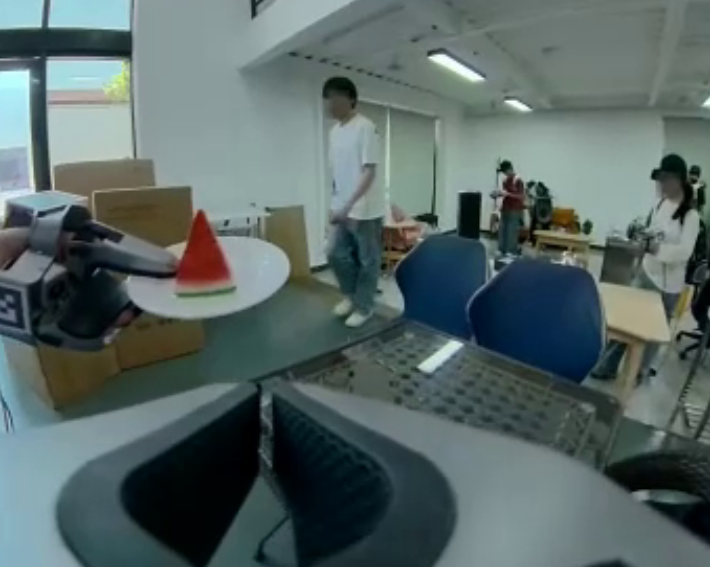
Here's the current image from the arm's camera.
Let me know the depth of the spot at x=162, y=166. Use metres. Return JSON. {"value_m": 2.54}
Please report the distance between the lens and the spot at x=457, y=216. Use metres. Return JSON. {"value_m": 5.05}
1 m: is the table at x=482, y=386 farther than that from the camera? Return JSON. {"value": false}
Find the wedge and give the pixel. Return JSON. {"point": [204, 256]}
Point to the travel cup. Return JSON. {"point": null}
